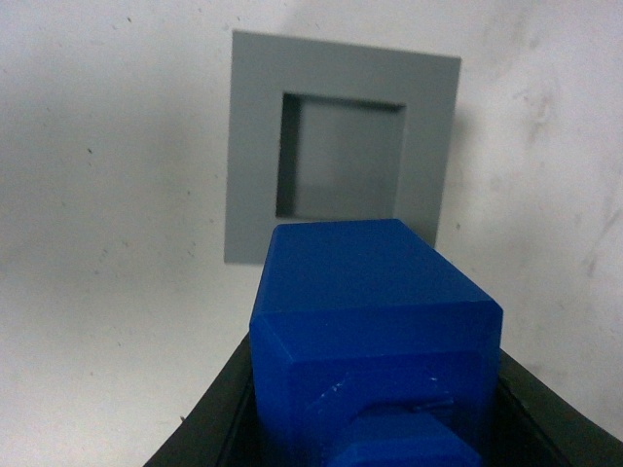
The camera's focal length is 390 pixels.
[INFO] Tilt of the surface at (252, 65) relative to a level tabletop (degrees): 6
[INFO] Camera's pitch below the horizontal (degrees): 77
